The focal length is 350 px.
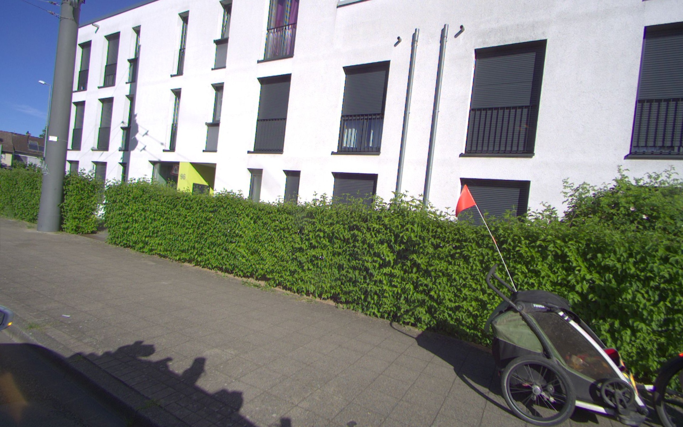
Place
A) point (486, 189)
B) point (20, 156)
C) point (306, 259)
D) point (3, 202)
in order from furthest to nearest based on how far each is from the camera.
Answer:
point (20, 156) → point (3, 202) → point (486, 189) → point (306, 259)

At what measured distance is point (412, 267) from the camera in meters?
4.78

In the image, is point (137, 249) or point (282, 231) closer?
point (282, 231)

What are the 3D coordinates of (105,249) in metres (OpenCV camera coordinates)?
(-5.61, 0.59, 8.29)

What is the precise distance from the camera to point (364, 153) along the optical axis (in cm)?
919

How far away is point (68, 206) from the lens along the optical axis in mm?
10167

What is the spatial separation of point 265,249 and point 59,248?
5.04 m

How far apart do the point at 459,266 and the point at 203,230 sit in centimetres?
498

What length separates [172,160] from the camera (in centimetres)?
1340

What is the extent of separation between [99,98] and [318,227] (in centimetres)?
1640

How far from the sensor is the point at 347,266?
531cm

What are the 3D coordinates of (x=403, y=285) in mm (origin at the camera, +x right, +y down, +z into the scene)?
(830, 829, 4843)

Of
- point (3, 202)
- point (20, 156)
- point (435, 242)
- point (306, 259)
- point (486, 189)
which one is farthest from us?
point (20, 156)

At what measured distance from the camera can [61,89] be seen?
9.73m

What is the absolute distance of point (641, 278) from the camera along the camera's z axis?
11.7 ft

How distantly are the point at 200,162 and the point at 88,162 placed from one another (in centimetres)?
812

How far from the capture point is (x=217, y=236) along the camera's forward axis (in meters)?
6.92

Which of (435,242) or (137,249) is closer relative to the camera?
(435,242)

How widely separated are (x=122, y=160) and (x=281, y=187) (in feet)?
29.5

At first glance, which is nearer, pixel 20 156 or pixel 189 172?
pixel 189 172

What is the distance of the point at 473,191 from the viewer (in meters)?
8.02

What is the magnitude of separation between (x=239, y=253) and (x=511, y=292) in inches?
191

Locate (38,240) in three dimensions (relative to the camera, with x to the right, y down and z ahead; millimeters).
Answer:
(-7351, 395, 8463)
